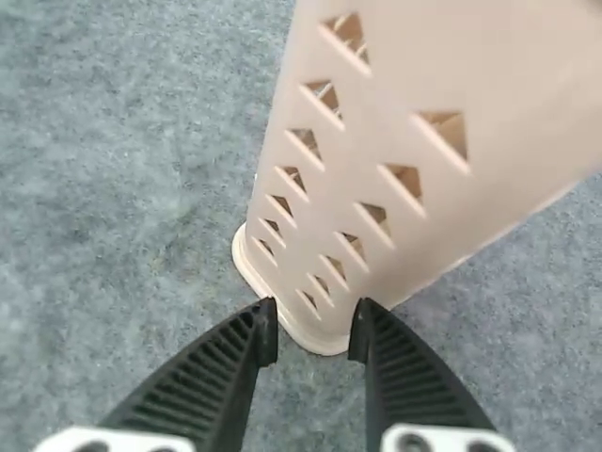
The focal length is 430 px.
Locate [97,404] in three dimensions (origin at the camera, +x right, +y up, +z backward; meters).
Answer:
(-0.065, -0.059, -0.139)

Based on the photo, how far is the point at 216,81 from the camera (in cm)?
21.9

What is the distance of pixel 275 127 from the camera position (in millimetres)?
116

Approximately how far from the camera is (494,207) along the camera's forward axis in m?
0.080

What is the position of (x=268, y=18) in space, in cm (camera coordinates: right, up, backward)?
(-1.6, 12.2, -25.4)

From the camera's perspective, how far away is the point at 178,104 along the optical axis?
0.675ft

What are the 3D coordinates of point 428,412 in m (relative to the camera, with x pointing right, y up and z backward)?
(0.026, -0.037, -0.084)

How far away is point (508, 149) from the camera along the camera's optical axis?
70 millimetres

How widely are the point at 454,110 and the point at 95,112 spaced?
0.169 m

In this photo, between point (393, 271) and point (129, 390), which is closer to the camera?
point (393, 271)

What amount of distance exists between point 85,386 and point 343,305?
89 mm

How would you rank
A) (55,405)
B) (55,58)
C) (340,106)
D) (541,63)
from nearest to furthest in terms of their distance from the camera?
(541,63) < (340,106) < (55,405) < (55,58)

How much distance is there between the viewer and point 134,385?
0.144m

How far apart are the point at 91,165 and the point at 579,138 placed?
0.566 ft

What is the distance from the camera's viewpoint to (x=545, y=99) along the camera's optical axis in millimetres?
62

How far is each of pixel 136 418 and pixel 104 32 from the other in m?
0.204

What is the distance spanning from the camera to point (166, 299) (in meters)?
0.160

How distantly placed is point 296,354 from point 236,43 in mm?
169

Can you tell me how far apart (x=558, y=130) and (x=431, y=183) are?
0.99 inches

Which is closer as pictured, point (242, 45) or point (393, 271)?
point (393, 271)

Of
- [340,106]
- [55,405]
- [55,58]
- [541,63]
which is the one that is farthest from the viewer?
[55,58]

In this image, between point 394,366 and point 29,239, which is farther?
point 29,239

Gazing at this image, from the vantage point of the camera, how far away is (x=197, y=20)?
237mm
